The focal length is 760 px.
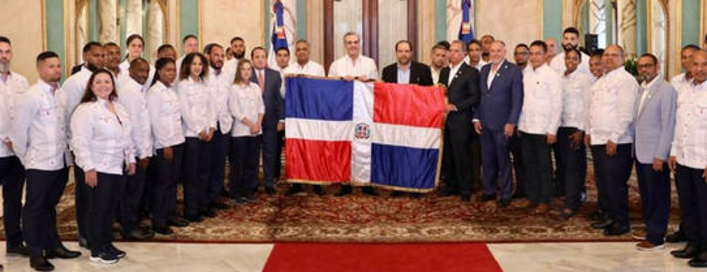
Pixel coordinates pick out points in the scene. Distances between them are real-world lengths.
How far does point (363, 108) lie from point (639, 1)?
9452 mm

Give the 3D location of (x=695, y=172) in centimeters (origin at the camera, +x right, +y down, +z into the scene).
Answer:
(209, 22, 462)

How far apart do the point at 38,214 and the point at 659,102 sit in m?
4.02

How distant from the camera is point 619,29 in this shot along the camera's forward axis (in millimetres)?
15265

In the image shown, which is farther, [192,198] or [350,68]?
[350,68]

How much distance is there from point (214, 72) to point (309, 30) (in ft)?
18.6

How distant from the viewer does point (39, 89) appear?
4546mm

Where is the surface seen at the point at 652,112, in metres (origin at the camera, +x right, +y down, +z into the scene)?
(1.97, -0.15, 4.98)

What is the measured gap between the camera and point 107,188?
4672mm

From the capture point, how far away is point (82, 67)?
18.3 feet

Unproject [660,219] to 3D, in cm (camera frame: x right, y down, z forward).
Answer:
(206, 56, 506)

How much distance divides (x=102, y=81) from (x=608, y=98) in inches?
133

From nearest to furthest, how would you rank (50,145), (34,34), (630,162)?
(50,145), (630,162), (34,34)

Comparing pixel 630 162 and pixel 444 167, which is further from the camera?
pixel 444 167

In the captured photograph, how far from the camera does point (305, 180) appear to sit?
730cm

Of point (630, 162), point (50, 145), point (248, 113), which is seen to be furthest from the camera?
point (248, 113)

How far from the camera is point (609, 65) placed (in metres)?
5.31

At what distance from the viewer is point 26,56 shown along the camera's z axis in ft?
39.9

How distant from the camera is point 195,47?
7065 millimetres

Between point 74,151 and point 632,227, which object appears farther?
point 632,227

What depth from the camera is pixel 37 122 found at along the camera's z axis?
179 inches

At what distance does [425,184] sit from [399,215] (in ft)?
2.96

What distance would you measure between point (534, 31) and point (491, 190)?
5.57m
